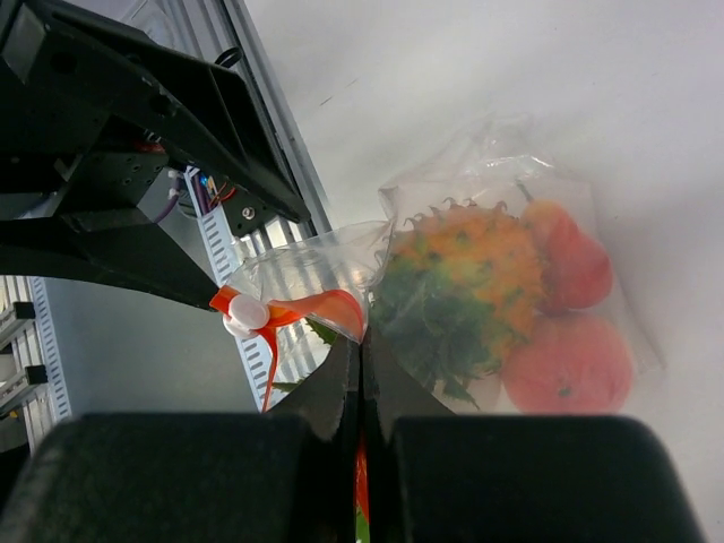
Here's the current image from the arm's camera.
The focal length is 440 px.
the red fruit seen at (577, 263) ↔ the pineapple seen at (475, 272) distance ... 8.0 cm
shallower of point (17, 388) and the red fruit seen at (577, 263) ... the red fruit seen at (577, 263)
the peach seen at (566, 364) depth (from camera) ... 34.8 cm
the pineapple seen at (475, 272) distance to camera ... 37.3 cm
